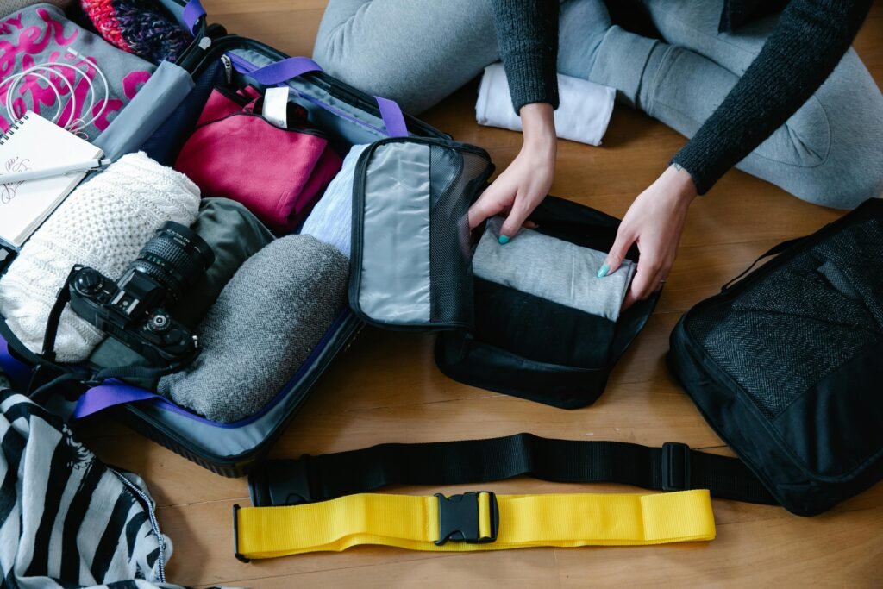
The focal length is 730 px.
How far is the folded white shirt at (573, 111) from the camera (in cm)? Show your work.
Endpoints: (478, 92), (611, 116)
Real size ≈ 22.8 cm
Size in pixels = √((611 − 478)² + (116 − 92)²) = 135 px
Depth = focal length × real size / size in pixels = 730 × 22.8 / 135 = 123.3 cm
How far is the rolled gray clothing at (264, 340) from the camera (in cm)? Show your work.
Endpoints: (328, 243), (194, 412)
Real size ≈ 27.5 cm
Size in pixels = √((328 − 194)² + (412 − 243)²) = 216 px
Depth = focal length × real size / size in pixels = 730 × 27.5 / 216 = 92.9 cm
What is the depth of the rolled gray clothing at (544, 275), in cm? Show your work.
Endpoints: (476, 244), (626, 294)
Real size ≈ 21.6 cm
Size in pixels = √((626 − 476)² + (294 − 244)²) = 158 px
Depth = focal length × real size / size in pixels = 730 × 21.6 / 158 = 99.8 cm
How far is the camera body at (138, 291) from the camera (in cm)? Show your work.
Endpoints: (68, 278), (204, 277)
Real size ≈ 16.1 cm
Size in pixels = √((204 − 68)² + (278 − 277)²) = 136 px
Depth = focal length × real size / size in pixels = 730 × 16.1 / 136 = 86.4 cm
